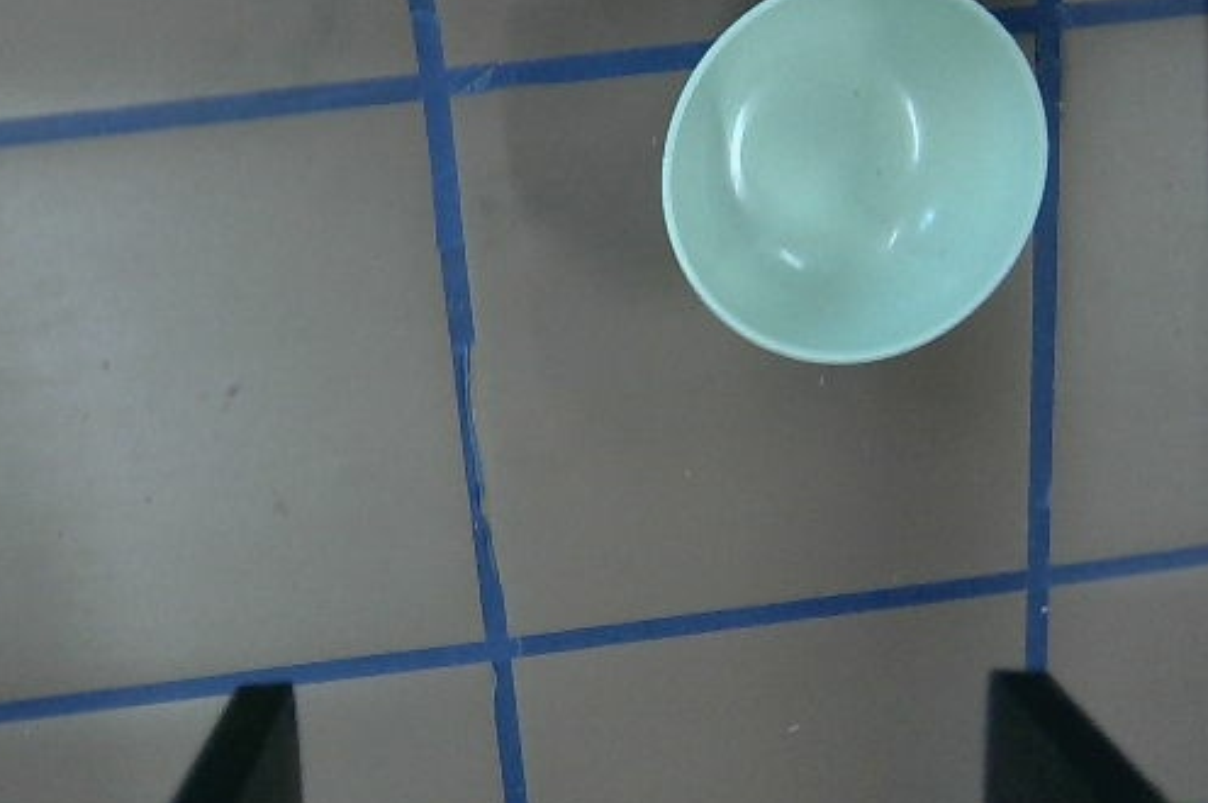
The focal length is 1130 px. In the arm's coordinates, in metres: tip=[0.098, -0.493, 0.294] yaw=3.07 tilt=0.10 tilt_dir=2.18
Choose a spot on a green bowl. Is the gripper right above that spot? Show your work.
Green bowl: at (856, 147)
Going straight down, the gripper lands at: (535, 299)
Error right in the picture ≈ 0.126 m
Error up in the picture ≈ 0.057 m
Picture right, in the arm's axes = (cos(yaw), sin(yaw)) = (cos(3.07), sin(3.07)) = (-0.997, 0.072)
Picture up, in the arm's axes = (-sin(yaw), cos(yaw)) = (-0.072, -0.997)
Move = error right × picture right + error up × picture up = 0.126 × (-0.997, 0.072) + 0.057 × (-0.072, -0.997) = (-0.130, -0.048) m
Target = tip + move = (0.098, -0.493) + (-0.130, -0.048) = (-0.032, -0.541) m
Distance to move = √((-0.130)² + (-0.048)²) = 0.139 m
Lined up (within 0.02 m)? 0.139 ≥ 0.02, so no
